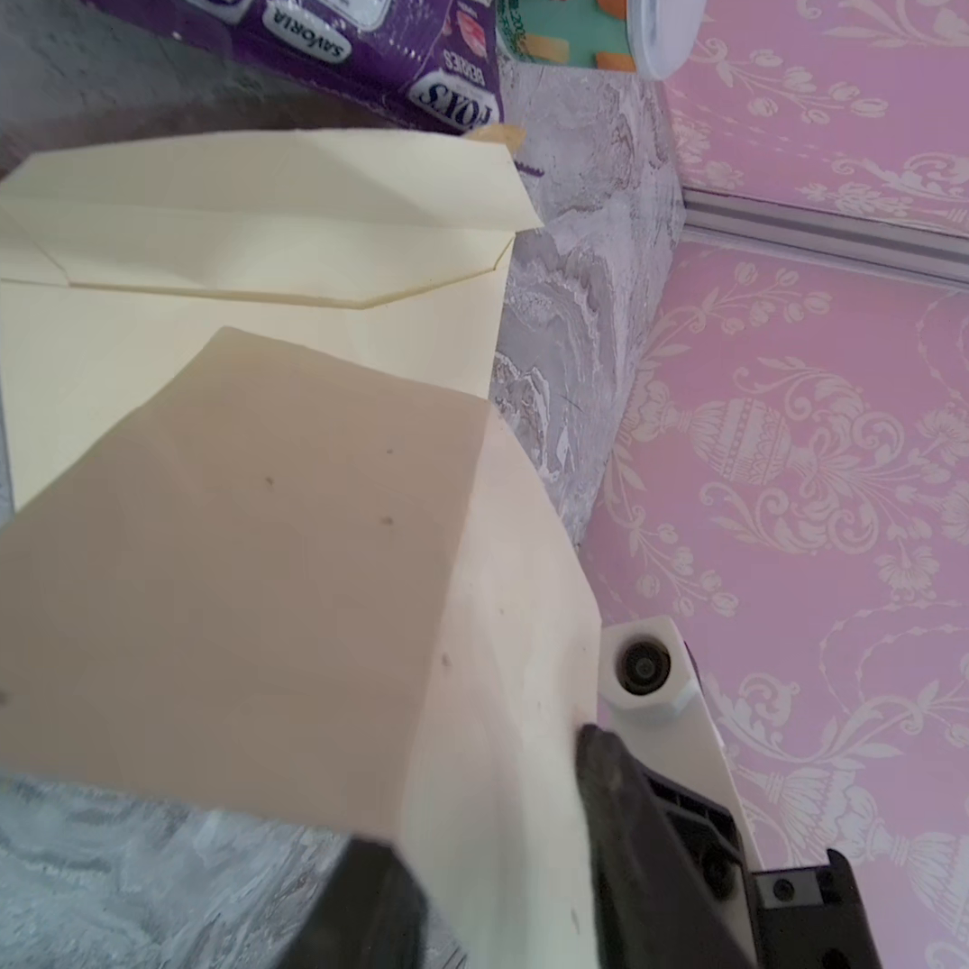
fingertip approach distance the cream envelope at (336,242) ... 5.7 inches
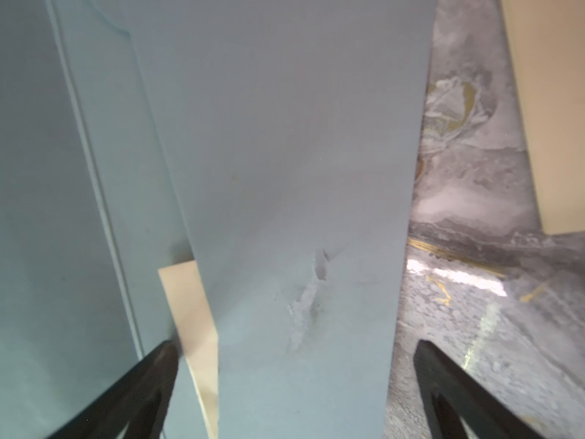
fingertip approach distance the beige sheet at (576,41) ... 0.8 inches
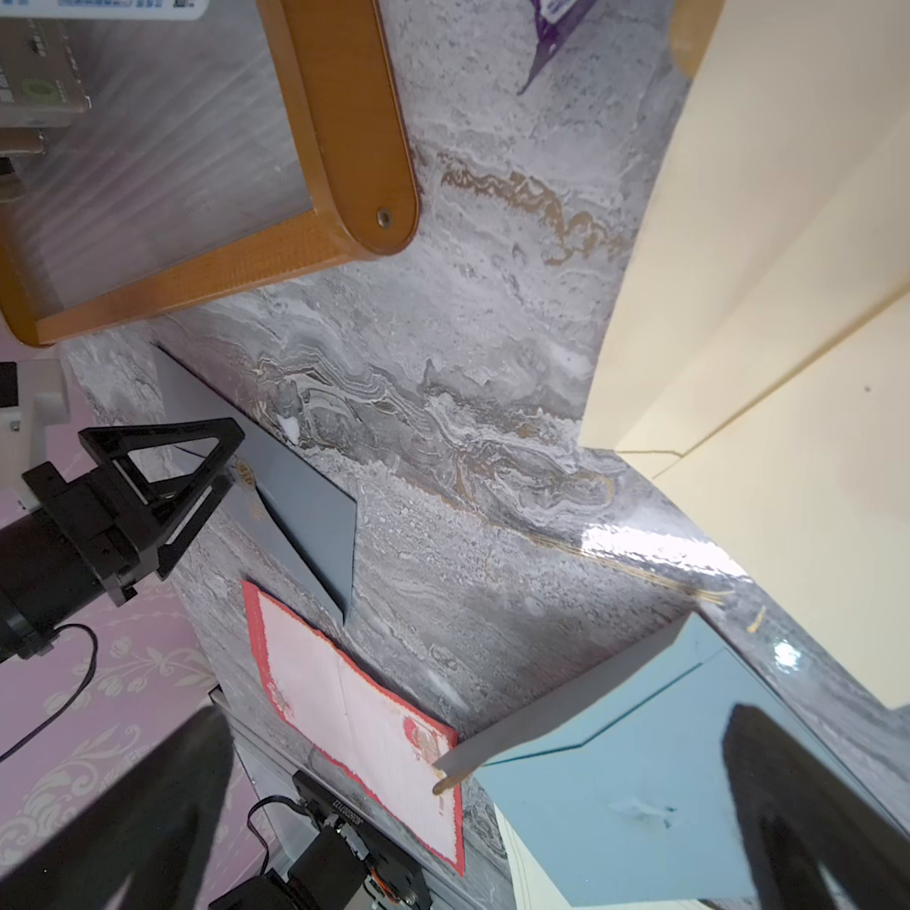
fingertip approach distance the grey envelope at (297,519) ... 9.0 inches
